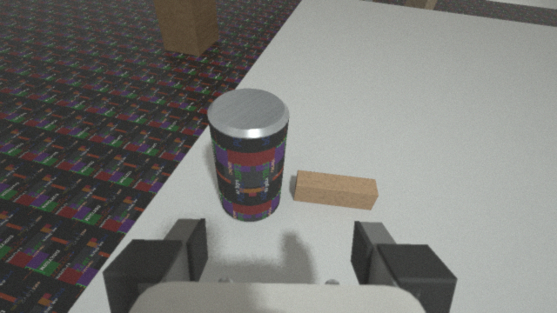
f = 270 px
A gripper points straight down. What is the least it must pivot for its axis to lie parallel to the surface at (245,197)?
0 deg.
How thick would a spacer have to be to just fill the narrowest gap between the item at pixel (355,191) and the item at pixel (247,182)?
15mm.
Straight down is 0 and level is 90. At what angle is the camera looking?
46 deg.
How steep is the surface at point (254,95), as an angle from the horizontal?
0 deg.
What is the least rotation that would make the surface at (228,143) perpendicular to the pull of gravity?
90 deg.
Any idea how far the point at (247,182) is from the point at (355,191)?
119mm.
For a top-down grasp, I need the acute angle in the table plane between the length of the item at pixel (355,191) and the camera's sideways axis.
6 deg.
